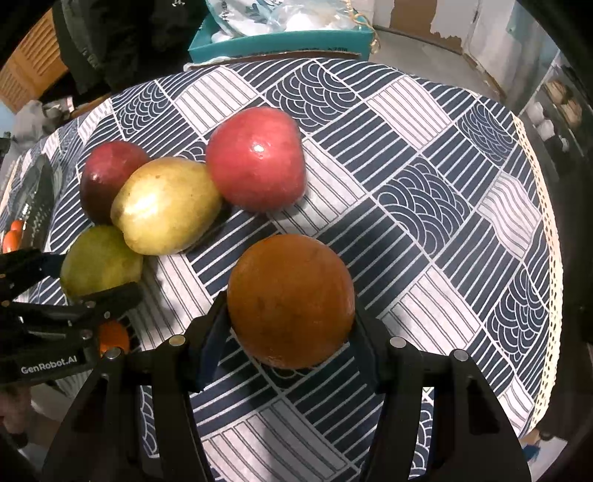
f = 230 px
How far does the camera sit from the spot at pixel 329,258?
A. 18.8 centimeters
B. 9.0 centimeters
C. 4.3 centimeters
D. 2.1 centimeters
B
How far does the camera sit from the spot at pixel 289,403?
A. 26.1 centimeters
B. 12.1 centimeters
B
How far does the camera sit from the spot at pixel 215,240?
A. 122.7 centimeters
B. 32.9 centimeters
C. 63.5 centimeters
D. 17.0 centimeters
D
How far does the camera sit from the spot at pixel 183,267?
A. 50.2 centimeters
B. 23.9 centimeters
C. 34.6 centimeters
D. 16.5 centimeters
D
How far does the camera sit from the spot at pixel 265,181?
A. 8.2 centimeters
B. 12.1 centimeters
B
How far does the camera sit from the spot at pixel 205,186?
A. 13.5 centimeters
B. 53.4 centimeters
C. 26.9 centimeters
A
